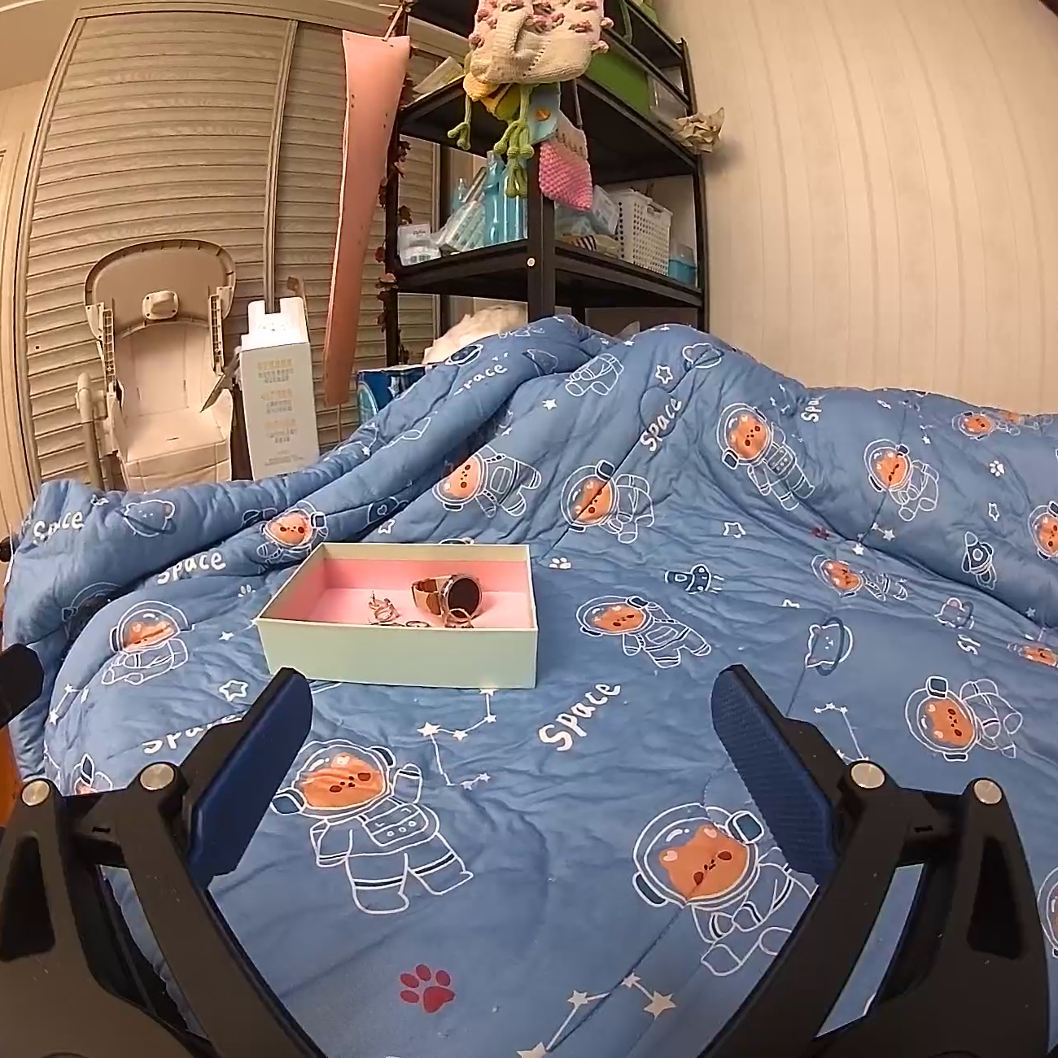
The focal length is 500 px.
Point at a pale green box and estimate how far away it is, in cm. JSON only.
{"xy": [495, 659], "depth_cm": 32.4}
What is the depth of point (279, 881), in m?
0.17
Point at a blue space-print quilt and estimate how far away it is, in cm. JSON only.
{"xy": [558, 868], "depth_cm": 19.5}
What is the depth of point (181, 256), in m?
1.08
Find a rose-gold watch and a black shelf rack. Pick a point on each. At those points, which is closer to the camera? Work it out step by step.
Rose-gold watch: at (454, 601), depth ≈ 40.9 cm
Black shelf rack: at (544, 273), depth ≈ 79.9 cm
Compare the depths: 40.9 < 79.9
Closer to the camera: rose-gold watch
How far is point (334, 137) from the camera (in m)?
1.37
